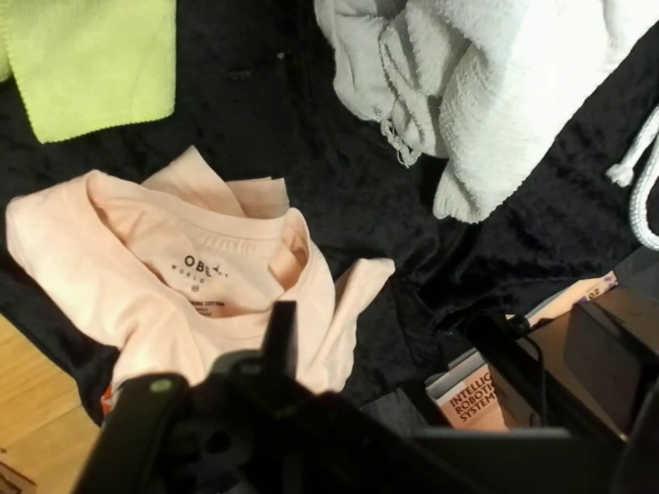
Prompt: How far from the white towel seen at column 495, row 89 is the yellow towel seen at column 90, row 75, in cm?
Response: Roughly 22.9cm.

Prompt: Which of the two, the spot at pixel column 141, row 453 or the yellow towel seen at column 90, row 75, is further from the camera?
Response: It's the yellow towel seen at column 90, row 75.

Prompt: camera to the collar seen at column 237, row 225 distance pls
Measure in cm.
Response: The depth is 32.6cm.

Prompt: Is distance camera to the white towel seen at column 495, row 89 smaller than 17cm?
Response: nope

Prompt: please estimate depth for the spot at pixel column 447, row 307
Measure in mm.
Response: Maybe 425mm.

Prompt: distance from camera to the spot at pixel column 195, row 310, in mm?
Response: Estimated at 331mm.

